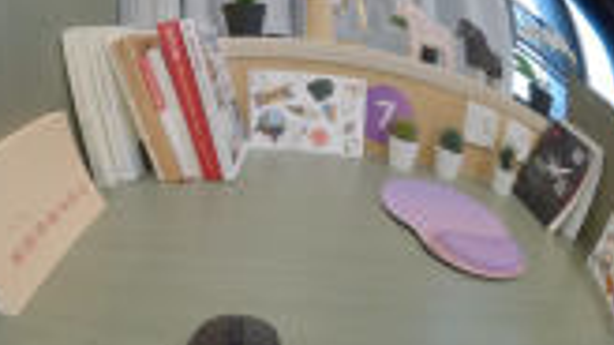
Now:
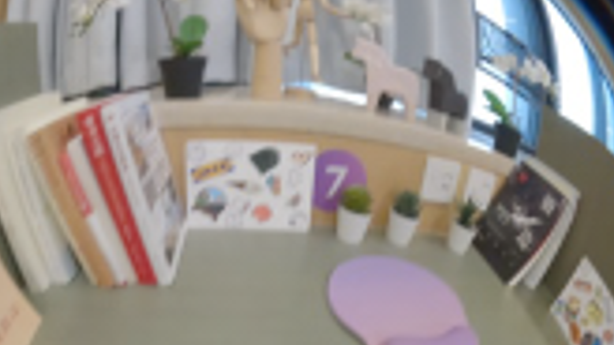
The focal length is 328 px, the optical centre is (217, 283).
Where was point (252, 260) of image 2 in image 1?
[310, 171]
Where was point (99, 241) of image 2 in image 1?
[169, 136]
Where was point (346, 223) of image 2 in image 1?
[396, 151]
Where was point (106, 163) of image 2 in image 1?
[182, 65]
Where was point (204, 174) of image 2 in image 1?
[264, 99]
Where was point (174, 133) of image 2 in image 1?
[238, 62]
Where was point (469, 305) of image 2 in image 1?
[513, 232]
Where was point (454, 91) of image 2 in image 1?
[488, 51]
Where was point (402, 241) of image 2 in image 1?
[449, 176]
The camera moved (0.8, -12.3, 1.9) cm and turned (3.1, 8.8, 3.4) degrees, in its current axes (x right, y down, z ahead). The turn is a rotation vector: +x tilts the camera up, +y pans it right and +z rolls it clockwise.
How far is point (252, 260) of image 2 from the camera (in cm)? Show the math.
Same point in image 1: (310, 171)
Lens distortion: too large to triangulate
Depth by eye ≈ 49.1 cm
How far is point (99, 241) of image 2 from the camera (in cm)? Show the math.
Same point in image 1: (169, 136)
Lens distortion: too large to triangulate
Depth by eye ≈ 39.9 cm
